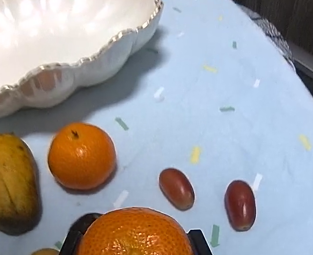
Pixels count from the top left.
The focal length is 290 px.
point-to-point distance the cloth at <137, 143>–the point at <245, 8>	306 millimeters.
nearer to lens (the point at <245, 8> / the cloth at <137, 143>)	The cloth at <137, 143>.
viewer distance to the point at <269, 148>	215 millimeters.
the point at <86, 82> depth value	225 millimeters.
